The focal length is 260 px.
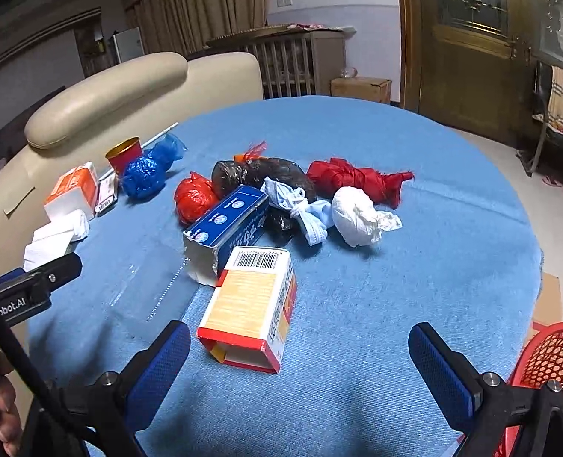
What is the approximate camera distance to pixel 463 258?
215 millimetres

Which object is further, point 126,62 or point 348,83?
point 348,83

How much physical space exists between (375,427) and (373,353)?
0.184 feet

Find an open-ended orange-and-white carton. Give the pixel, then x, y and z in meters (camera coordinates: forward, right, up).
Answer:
(250,303), at (0.164, -0.020, -0.048)

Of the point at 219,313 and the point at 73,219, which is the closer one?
the point at 219,313

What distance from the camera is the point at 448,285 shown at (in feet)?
0.644

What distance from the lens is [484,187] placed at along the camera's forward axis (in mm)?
295

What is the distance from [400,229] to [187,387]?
0.820ft

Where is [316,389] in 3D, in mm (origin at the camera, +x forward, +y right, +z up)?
(155, 23, -110)

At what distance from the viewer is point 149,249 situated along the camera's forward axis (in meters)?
0.295

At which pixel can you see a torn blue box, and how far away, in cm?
(229, 222), 22.0 cm

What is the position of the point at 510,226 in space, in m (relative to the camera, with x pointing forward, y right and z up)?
(0.234, 0.280, 0.008)

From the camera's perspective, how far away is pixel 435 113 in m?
2.047

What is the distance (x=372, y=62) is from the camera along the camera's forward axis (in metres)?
2.045

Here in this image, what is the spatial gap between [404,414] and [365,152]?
37.0 centimetres

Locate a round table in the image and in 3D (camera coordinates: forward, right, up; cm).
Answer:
(379, 307), at (19.6, 7.9, -6.4)

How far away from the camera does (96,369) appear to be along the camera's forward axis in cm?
17.8

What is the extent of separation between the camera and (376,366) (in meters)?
0.160

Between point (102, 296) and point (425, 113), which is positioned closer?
point (102, 296)

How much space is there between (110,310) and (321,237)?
0.770 feet
